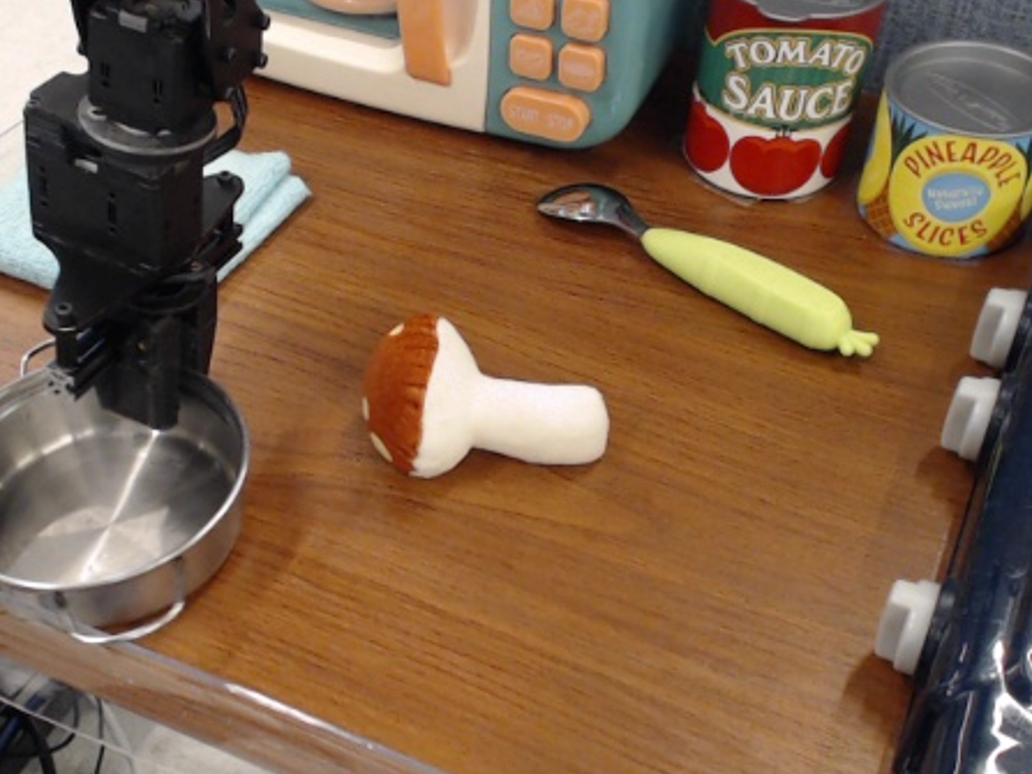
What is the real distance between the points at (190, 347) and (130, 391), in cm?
2.5
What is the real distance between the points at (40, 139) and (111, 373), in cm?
8.3
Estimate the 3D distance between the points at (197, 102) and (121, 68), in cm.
2.4
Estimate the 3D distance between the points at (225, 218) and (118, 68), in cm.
9.4
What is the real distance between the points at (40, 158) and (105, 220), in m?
0.026
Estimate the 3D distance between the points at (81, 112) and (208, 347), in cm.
9.9
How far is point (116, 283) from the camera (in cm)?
42.2
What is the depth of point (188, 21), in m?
0.384
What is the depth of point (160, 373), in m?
0.448
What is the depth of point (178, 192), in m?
0.422
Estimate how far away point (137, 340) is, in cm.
43.7
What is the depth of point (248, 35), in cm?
40.7
